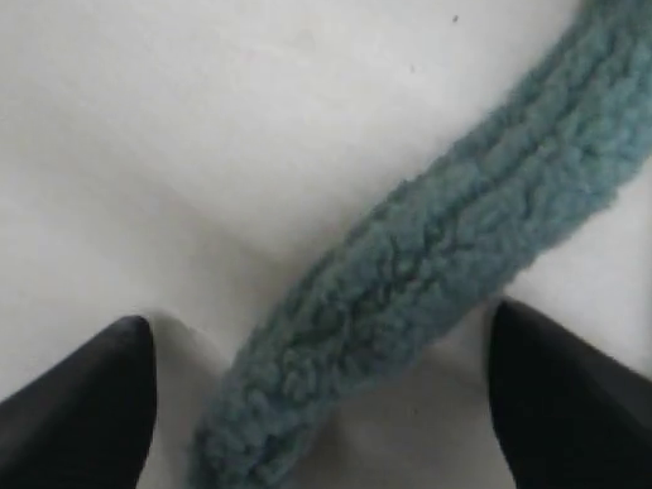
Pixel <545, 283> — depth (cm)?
12.7 cm
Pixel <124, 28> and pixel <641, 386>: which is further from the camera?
pixel <124, 28>
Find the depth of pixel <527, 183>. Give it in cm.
11.2 cm
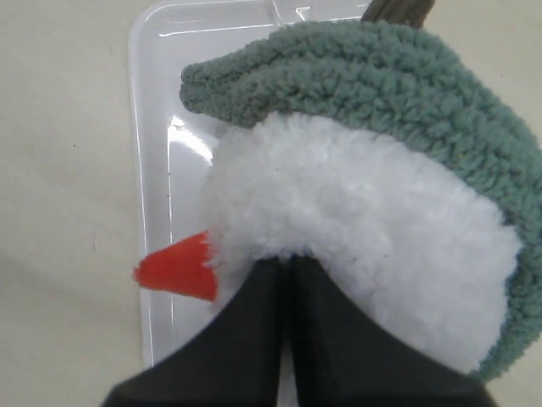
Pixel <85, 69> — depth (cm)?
28.6 cm
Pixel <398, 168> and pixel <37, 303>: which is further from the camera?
pixel <37, 303>
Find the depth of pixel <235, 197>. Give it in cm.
13.0 cm
